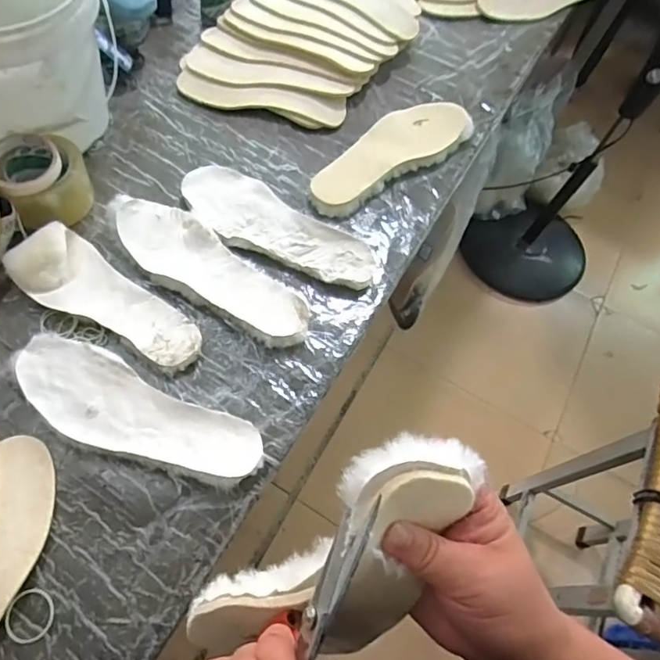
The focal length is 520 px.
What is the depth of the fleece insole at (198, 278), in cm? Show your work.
Opposite edges: (111, 202), (301, 343)
Physical span ≈ 28.5 cm
Apparent span = √((301 − 111)² + (343 − 202)²) = 237 px
Distance from the camera = focal length × physical span ÷ apparent span = 520 × 28.5 ÷ 237 = 62.5 cm
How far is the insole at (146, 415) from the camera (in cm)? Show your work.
Opposite edges: (15, 357), (248, 476)
Physical span ≈ 26.8 cm
Apparent span = √((248 − 15)² + (476 − 357)²) = 262 px
Distance from the camera = focal length × physical span ÷ apparent span = 520 × 26.8 ÷ 262 = 53.2 cm
